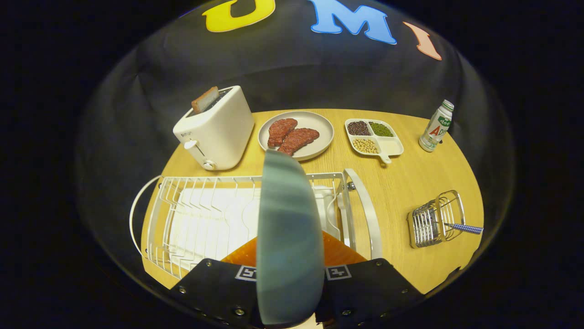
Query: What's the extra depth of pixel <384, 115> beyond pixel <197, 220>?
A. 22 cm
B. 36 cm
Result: A
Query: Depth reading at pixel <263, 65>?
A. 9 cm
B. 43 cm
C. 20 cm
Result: B
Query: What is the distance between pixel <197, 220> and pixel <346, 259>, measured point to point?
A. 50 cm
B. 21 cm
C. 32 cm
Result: C
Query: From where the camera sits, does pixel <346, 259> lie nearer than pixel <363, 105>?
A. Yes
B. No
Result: A
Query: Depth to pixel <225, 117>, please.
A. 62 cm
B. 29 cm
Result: B
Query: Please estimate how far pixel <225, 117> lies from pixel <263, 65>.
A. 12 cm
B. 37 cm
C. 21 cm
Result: B
